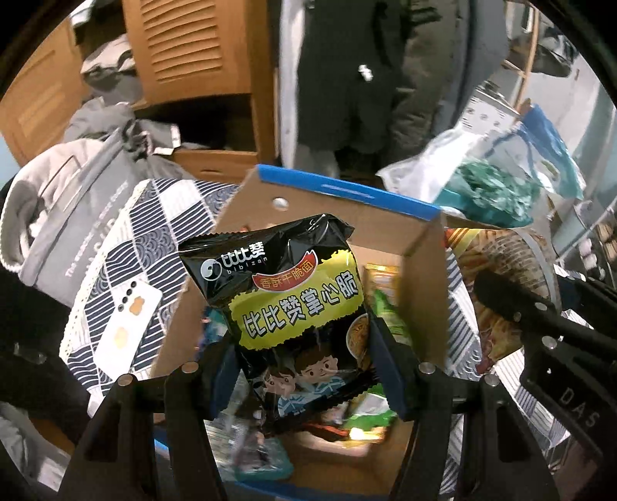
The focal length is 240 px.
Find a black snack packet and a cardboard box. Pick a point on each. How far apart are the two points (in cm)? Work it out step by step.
Black snack packet: pixel (285, 288), depth ~ 10.5 cm
Cardboard box: pixel (399, 230), depth ~ 28.3 cm
Gap in the image plane ~ 13.6 cm
Depth gap = 28.3 - 10.5 = 17.8 cm
Straight-line distance = sqrt(gap in the image plane**2 + depth gap**2) = sqrt(13.6**2 + 17.8**2) = 22.4 cm
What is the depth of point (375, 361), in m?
0.096
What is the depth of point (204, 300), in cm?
20.5
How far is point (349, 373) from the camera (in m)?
0.102
